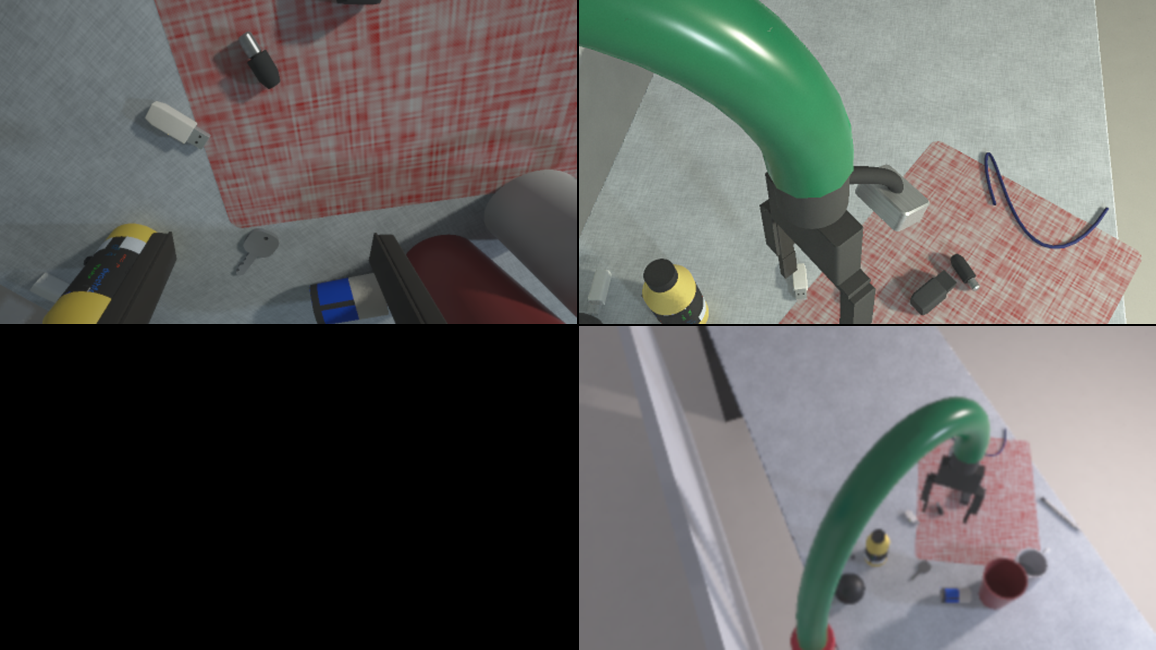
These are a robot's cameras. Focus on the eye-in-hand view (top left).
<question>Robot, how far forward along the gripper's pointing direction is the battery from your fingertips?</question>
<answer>The battery is 6.9 cm ahead.</answer>
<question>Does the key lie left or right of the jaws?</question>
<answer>Should be left.</answer>
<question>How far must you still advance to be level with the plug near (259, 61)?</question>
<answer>Around 7.4 cm forward.</answer>
